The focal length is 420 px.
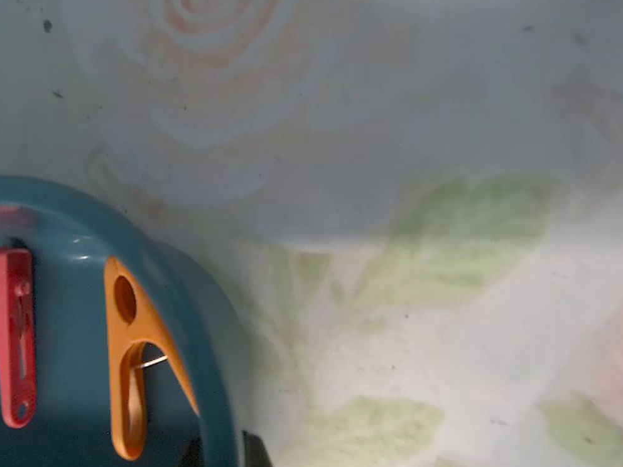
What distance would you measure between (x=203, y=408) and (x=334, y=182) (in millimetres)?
74

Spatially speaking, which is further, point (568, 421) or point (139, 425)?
point (568, 421)

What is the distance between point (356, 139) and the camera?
4.81 inches

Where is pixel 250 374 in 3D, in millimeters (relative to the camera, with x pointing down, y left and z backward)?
(46, 23, -152)

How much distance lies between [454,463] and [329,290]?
6.6 cm

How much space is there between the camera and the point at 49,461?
12.5 centimetres

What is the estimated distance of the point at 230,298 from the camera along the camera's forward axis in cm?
14.3

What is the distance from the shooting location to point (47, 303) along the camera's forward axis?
123mm

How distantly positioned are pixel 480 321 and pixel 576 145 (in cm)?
4.9

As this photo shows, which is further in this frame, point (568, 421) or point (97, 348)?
point (568, 421)

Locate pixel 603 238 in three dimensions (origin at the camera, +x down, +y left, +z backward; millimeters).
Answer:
(0, -69, -125)

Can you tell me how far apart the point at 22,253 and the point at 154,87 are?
0.06 m

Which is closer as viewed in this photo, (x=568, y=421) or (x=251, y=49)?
(x=251, y=49)

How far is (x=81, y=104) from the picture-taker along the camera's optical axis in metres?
0.13

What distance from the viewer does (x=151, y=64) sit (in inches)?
4.72

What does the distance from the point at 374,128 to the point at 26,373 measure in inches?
4.93

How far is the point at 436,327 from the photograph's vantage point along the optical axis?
13.8cm

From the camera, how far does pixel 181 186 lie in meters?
0.13

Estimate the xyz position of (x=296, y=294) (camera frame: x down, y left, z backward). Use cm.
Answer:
(1.8, 0.6, -14.0)

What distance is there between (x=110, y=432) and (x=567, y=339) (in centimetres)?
13.3

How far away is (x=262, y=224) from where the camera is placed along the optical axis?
13.3 centimetres
